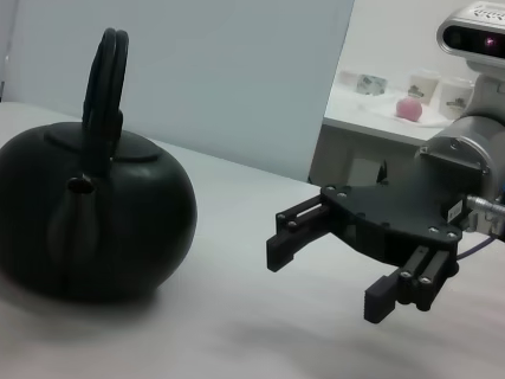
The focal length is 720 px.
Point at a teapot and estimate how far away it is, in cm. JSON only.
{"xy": [88, 207], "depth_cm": 34.3}
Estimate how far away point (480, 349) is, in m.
0.470
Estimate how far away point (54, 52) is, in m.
0.907
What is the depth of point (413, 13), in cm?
193.3
